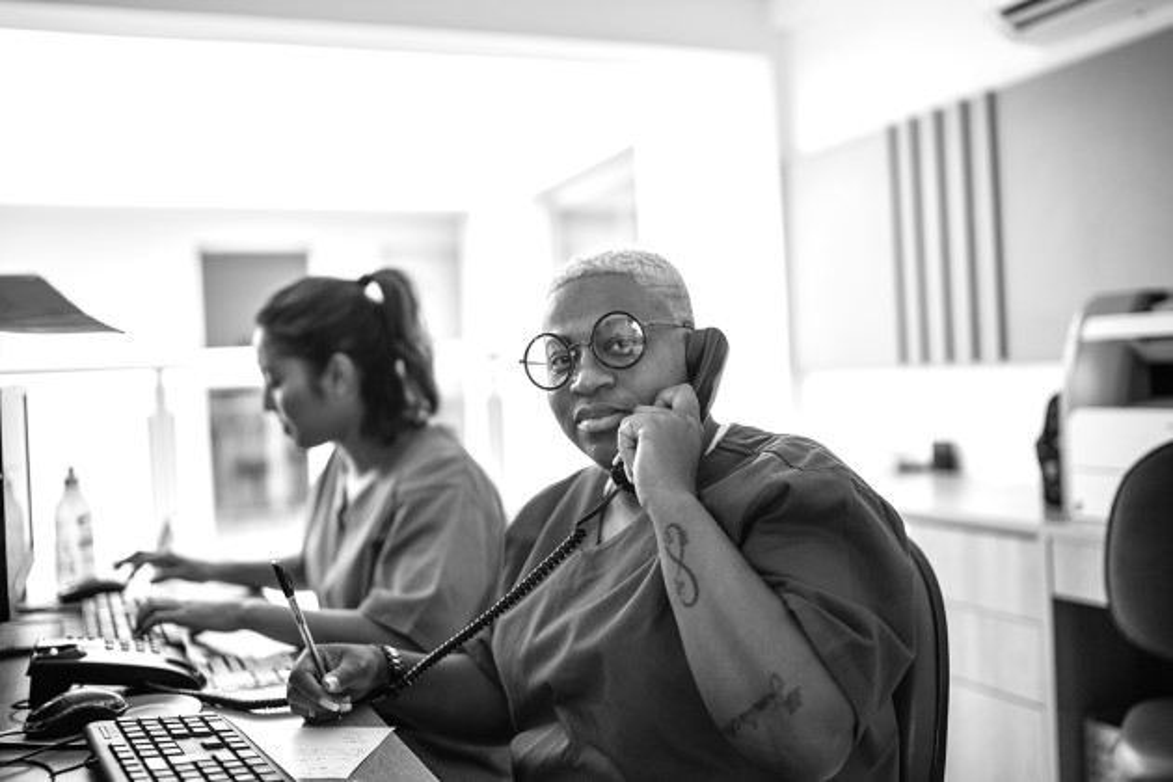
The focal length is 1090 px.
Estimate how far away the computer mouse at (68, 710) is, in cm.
128.2
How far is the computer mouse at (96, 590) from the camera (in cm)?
225.0
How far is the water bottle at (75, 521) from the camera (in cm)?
241.8
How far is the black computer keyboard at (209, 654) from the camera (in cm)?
173.7
